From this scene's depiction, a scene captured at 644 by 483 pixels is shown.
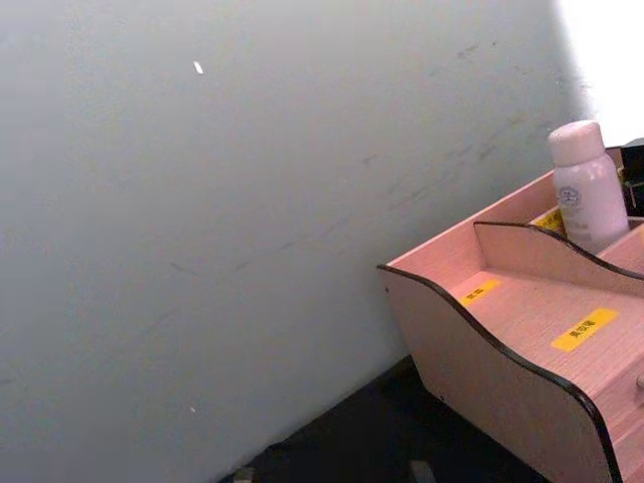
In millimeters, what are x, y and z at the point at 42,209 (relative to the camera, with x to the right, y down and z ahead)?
(-270, -25, 378)

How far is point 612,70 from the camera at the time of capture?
0.597 metres

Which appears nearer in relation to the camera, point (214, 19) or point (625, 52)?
point (214, 19)

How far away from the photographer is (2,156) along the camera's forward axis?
0.363m

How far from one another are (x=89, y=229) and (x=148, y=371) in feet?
0.542

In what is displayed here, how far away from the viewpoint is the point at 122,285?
0.411m

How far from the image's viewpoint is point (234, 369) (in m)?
0.466

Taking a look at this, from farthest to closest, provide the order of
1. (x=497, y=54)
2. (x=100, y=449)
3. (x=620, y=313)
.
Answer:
1. (x=497, y=54)
2. (x=100, y=449)
3. (x=620, y=313)

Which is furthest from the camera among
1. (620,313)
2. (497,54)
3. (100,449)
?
(497,54)

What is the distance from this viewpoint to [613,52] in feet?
1.930

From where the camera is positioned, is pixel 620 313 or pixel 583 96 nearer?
pixel 620 313

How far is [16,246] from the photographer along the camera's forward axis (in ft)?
1.230

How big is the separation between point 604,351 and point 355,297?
0.267 m

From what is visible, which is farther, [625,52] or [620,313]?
[625,52]

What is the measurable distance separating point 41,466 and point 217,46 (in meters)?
0.474

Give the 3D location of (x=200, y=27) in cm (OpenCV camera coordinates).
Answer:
(-12.7, -21.4, 40.5)

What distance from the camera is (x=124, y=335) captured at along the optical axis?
41.8 centimetres

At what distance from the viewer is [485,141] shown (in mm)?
547

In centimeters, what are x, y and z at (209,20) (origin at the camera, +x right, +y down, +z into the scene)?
(-11.8, -22.2, 40.7)

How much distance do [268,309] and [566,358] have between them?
0.304m

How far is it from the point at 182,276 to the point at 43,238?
0.442 ft

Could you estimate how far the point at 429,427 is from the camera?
1.444ft

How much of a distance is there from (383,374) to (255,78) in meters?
0.405
